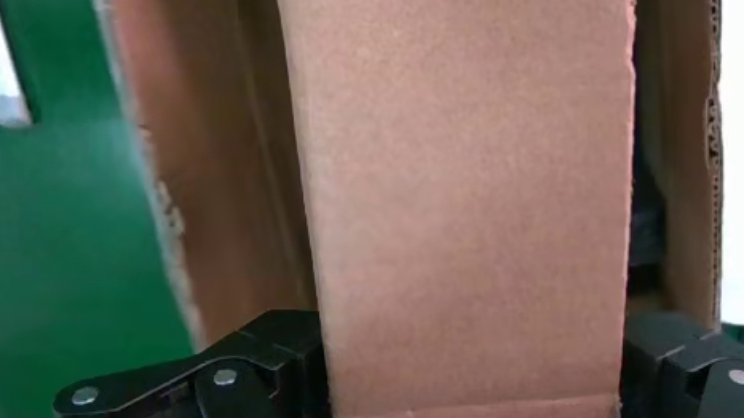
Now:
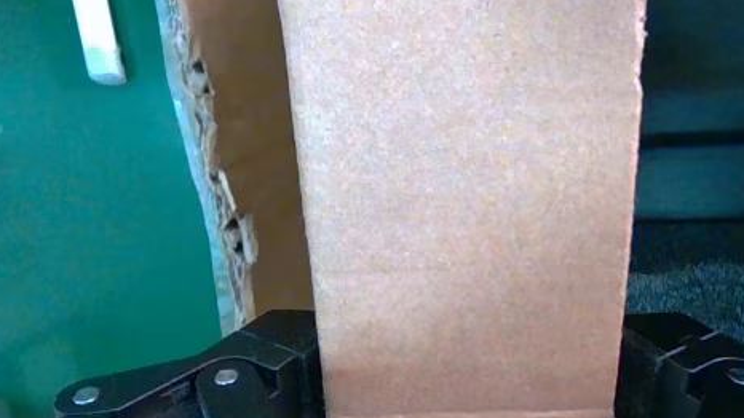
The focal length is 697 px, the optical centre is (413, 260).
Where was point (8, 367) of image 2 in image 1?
out of view
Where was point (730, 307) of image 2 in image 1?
hidden
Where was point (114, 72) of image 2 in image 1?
[20, 117]
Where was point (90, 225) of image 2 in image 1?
[3, 260]
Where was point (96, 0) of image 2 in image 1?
out of view
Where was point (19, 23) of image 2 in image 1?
out of view
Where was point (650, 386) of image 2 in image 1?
on the gripper
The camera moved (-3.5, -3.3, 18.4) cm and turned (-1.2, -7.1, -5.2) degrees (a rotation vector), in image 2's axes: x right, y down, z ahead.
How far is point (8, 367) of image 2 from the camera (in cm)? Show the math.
In image 1: out of view, so can't triangulate
Depth ≈ 160.3 cm
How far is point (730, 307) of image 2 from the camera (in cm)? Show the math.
In image 1: hidden, so can't triangulate
Depth ≈ 32.2 cm
